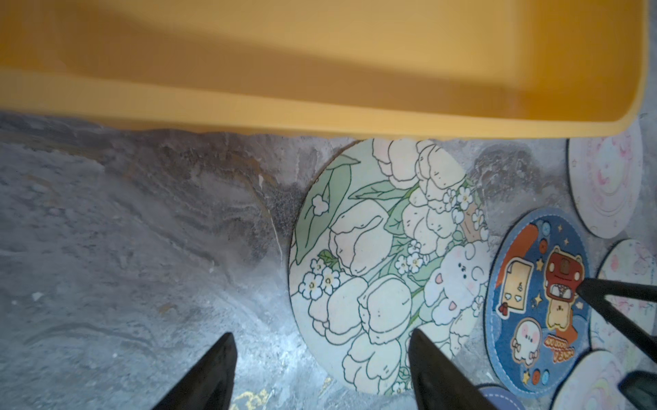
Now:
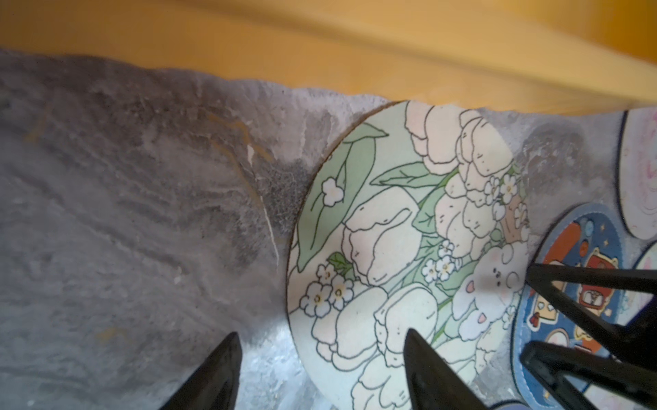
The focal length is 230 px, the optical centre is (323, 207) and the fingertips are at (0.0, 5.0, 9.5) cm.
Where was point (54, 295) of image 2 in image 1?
[133, 279]
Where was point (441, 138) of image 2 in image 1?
[402, 162]
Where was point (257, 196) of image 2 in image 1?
[265, 210]
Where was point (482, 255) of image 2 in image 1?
[446, 252]
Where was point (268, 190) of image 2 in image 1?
[274, 205]
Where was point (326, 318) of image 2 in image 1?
[319, 301]
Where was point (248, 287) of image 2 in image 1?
[260, 275]
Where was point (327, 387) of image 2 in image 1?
[323, 358]
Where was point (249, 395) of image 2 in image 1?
[262, 361]
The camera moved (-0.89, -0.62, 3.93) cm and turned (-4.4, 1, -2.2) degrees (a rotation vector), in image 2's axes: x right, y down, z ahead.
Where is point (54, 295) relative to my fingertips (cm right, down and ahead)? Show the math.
Match in image 1: (133, 279)
Lens distortion: small
With the camera's turn undone = (133, 279) rotated by (4.4, -1, 2.2) degrees = (128, 254)
Parallax in x = 128 - 54 = 74 px
Pixels from centre = 128 - 323 = -195 px
Depth = (focal length × move right - pixels from centre × move ahead) / parallax = (230 × (-0.89) - (-195) × 3.93) / 74 = (-204.7 - (-766.35)) / 74 = 561.65 / 74 = 7.6 cm
Right of the camera ≈ -8.9 cm
Down from the camera ≈ 2.7 cm
From the fingertips = (right, down, depth) - fingertips = (-8.9, 2.7, 7.6) - (0.0, 5.0, 9.5) = (-8.9, -2.3, -1.9) cm
Between the fingers? no
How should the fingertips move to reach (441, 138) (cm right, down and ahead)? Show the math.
Match in image 1: (402, 162)
Lens distortion: small
With the camera's turn undone = (402, 162) rotated by (4.4, -1, 2.2) degrees = (401, 147)
Parallax in x = 401 - 441 = -40 px
Pixels from centre = 401 - 323 = 78 px
Depth = (focal length × move right - pixels from centre × move ahead) / parallax = (230 × (-0.89) - 78 × 3.93) / (-40) = (-204.7 - 306.54) / (-40) = -511.24 / (-40) = 12.8 cm
Right of the camera ≈ 6.6 cm
Down from the camera ≈ -3.6 cm
From the fingertips = (right, down, depth) - fingertips = (6.6, -3.6, 12.8) - (0.0, 5.0, 9.5) = (6.6, -8.6, 3.3) cm
Between the fingers? no
